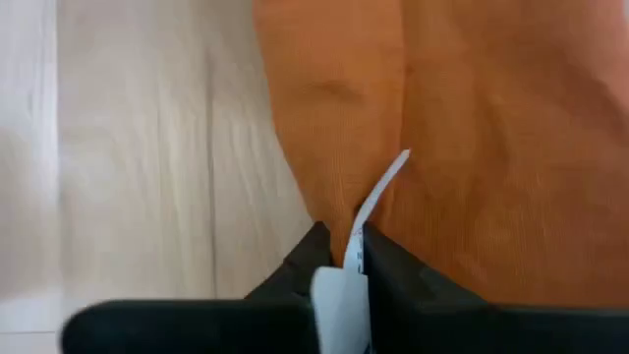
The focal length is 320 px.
If the camera pans steadily, which direction, left or right, keeps the cloth near 482,84 in view the longest?
right
Tapping the cloth near 482,84 on its left edge sends it which way, away from the centre or toward the centre of the image?
away from the centre
